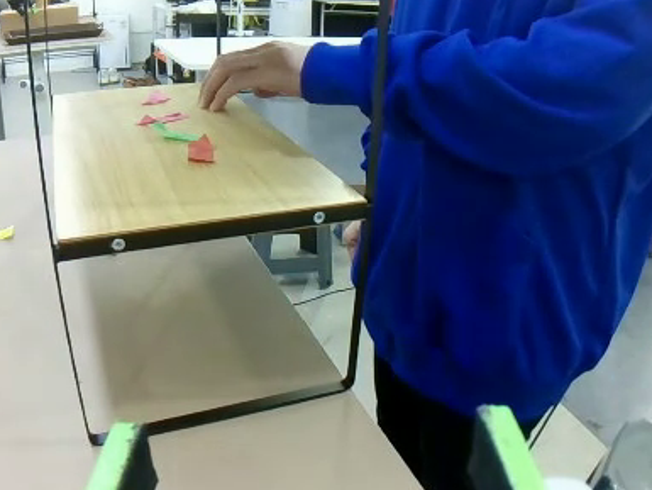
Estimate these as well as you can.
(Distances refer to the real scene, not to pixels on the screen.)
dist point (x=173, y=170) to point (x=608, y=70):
31.1 cm
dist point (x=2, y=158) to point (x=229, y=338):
63.4 cm
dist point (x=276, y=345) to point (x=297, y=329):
3.1 cm
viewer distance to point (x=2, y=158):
91.4 cm
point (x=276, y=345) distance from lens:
53.4 cm
